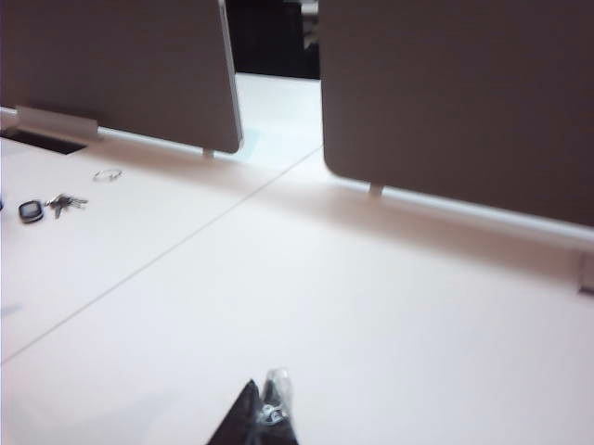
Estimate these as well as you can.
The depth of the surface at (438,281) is 0.541m.
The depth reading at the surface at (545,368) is 0.418m.
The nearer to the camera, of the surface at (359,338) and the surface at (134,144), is the surface at (359,338).
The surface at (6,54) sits 1.071m from the camera.
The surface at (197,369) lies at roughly 0.439m from the camera.
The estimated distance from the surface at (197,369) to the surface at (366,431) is 0.181m.
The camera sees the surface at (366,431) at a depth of 0.371m.
